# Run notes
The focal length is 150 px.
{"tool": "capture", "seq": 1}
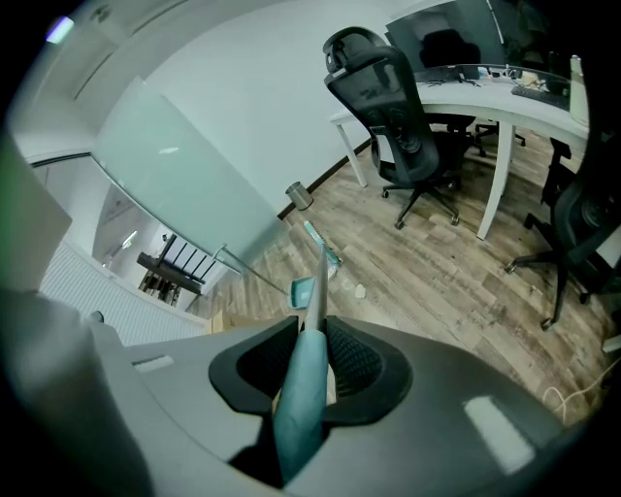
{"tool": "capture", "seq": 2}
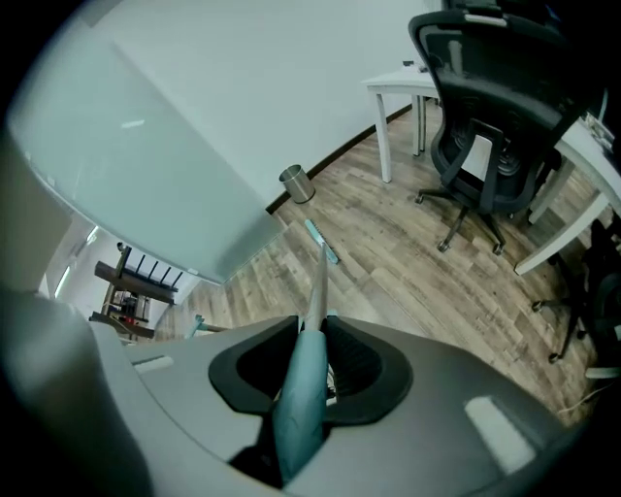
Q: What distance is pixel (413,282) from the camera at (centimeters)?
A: 70.9 centimetres.
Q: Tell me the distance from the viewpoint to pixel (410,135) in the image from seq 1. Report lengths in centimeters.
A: 51.5 centimetres.
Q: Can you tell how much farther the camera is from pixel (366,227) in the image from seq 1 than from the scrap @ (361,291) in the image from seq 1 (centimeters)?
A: 26.0 centimetres.
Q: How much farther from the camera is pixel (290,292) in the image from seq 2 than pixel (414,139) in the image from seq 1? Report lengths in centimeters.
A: 47.3 centimetres.
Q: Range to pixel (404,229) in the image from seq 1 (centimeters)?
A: 94.6 centimetres.
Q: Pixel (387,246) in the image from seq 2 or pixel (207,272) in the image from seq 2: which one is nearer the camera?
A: Pixel (387,246) in the image from seq 2.
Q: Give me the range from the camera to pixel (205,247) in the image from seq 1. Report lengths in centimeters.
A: 145.6 centimetres.
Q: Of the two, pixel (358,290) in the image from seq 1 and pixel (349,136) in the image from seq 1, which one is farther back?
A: Pixel (349,136) in the image from seq 1.
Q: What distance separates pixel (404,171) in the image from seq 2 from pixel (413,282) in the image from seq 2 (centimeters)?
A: 93.6 centimetres.
